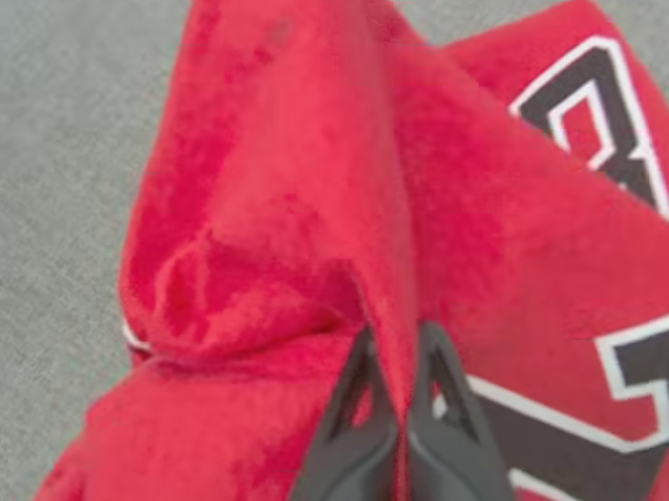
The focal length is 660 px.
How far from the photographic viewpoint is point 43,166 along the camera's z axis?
0.255m

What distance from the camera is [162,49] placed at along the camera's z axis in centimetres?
26.7

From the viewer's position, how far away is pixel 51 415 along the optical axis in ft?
0.726

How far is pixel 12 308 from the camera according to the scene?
9.33 inches

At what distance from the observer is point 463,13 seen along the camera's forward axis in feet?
0.830

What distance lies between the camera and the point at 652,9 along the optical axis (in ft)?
0.800

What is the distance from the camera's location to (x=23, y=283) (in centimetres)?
23.9

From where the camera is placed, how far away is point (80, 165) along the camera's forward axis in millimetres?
252
